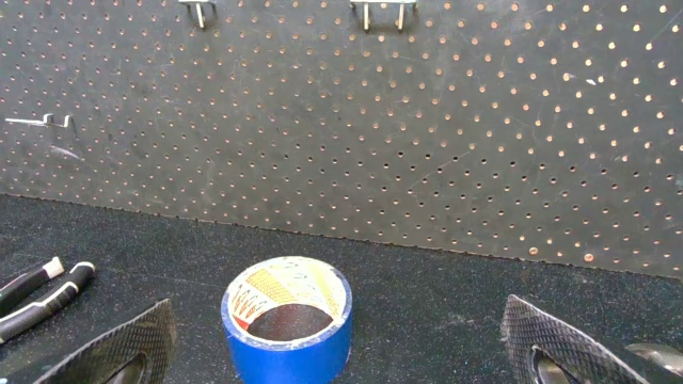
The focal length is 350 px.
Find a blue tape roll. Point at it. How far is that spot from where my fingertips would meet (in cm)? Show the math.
Where the fingertips would meet: pixel (340, 302), depth ≈ 9.9 cm
Blue tape roll: pixel (304, 361), depth ≈ 22.4 cm
Forward = object depth − fingertip depth = 22.4 − 9.9 = 12.5 cm
Right of the fingertips ≈ -2.3 cm
Down from the fingertips ≈ 7.6 cm
Straight-line distance = √(forward² + right² + down²) = √(12.5² + (-2.3)² + 7.6²) = 14.8 cm
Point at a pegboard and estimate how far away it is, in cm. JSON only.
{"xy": [471, 133], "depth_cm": 31.8}
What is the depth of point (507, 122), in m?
0.308
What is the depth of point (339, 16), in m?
0.298
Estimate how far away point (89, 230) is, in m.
0.402
